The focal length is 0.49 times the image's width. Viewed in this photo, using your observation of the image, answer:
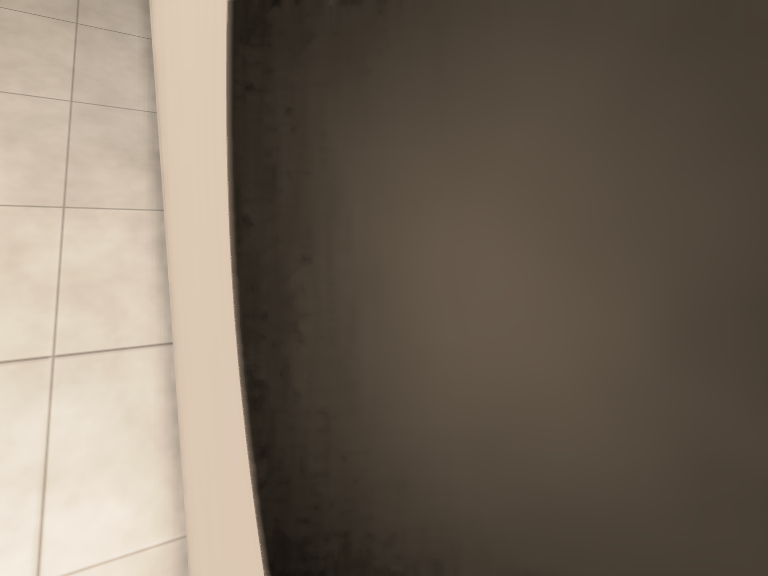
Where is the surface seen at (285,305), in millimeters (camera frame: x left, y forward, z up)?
(60, 242, -11)

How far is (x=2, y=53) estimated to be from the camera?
945 millimetres

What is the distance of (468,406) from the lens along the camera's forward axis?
0.096 metres

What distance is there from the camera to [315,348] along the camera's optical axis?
196 millimetres

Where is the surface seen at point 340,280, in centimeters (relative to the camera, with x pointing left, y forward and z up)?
(1.8, 16.3, 0.3)

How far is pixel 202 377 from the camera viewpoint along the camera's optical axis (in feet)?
0.137

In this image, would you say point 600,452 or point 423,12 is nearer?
point 600,452

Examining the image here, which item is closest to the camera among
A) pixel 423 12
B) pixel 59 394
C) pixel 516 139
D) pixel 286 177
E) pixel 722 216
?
pixel 722 216

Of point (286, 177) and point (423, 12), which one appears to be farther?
point (286, 177)

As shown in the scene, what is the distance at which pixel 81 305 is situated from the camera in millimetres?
727

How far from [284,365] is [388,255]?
15.4 cm

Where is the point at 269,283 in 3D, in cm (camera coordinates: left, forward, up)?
(8.0, 27.6, 0.3)

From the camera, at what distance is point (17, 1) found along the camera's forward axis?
104.8cm

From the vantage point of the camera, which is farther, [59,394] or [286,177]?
[59,394]

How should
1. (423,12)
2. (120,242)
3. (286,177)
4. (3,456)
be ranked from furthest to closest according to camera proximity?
(120,242)
(3,456)
(286,177)
(423,12)

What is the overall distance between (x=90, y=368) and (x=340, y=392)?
71.4cm

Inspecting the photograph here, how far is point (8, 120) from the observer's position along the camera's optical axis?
0.861 meters

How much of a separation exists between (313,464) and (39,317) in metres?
0.744

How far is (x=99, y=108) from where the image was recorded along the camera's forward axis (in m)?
0.972

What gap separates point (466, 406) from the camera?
9.7cm

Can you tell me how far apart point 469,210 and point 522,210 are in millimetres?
16

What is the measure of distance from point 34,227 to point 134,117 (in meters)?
0.395

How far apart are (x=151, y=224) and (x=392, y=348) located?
91.4 centimetres
